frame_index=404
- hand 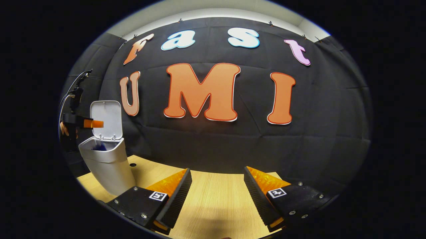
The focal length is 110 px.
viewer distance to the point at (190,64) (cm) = 44.8
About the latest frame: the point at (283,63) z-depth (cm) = 40.0
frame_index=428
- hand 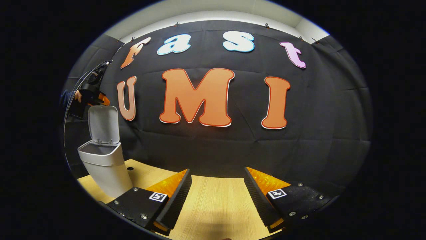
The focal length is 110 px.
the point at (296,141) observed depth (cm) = 47.1
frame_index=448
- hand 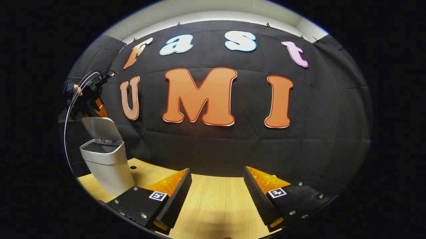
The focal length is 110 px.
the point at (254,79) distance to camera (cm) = 44.0
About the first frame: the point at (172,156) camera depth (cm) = 57.1
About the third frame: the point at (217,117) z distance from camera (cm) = 47.2
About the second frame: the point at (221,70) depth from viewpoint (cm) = 44.6
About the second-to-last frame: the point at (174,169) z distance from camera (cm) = 58.2
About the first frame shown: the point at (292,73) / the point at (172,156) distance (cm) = 88.3
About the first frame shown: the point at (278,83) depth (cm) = 41.9
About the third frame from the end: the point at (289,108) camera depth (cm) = 43.4
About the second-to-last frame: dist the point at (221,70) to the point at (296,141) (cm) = 60.1
